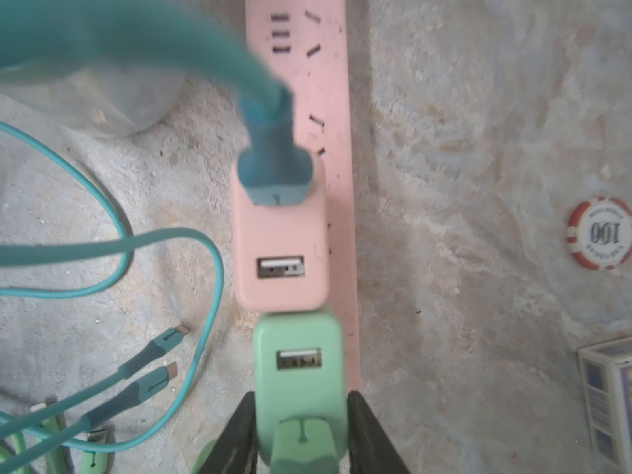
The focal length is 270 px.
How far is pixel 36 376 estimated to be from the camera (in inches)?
5.11

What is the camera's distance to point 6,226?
0.132m

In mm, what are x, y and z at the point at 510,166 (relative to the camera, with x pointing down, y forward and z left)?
(-38, 166, -114)

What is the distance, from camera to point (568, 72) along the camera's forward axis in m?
0.173

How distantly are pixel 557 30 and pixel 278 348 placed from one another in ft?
0.762

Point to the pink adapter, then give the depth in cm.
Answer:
[280,246], 7.0 cm

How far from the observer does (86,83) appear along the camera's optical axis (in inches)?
3.75

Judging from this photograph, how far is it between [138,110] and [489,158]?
189 millimetres

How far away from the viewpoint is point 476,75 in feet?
0.545

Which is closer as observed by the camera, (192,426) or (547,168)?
(192,426)

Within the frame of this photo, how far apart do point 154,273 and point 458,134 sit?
0.188 metres

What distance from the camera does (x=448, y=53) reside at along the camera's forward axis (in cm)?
16.5

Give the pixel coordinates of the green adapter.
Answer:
(300, 361)

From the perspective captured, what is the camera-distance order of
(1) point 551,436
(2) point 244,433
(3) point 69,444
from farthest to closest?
(1) point 551,436 → (3) point 69,444 → (2) point 244,433

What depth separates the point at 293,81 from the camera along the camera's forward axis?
12.3cm

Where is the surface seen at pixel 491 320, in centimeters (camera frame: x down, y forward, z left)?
(4.7, 16.1, -10.3)

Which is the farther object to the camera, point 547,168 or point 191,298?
point 547,168

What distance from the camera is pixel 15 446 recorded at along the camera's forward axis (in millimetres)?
125

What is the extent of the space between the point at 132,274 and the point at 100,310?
0.081 ft
